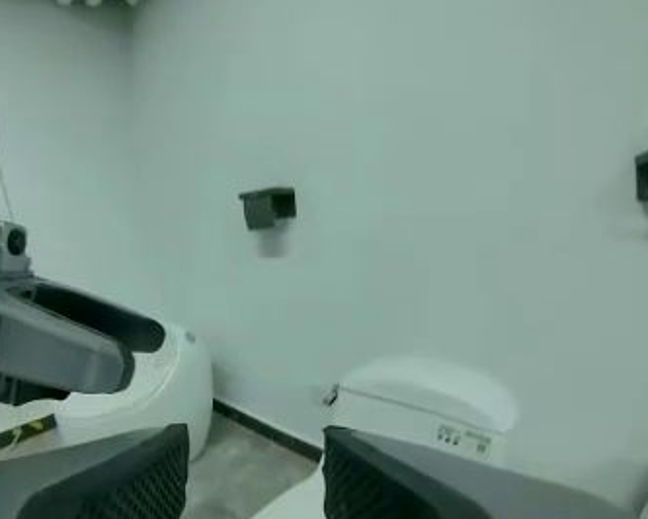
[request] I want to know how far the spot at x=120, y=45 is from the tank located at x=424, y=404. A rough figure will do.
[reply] The straight-line distance between the spot at x=120, y=45 and the tank located at x=424, y=404 is 243 centimeters.
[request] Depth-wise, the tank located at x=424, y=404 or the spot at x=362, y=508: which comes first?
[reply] When the tank located at x=424, y=404 and the spot at x=362, y=508 are compared by distance to the camera, the closer is the spot at x=362, y=508.
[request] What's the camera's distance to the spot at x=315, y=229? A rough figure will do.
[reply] The camera sees the spot at x=315, y=229 at a depth of 100 centimeters.
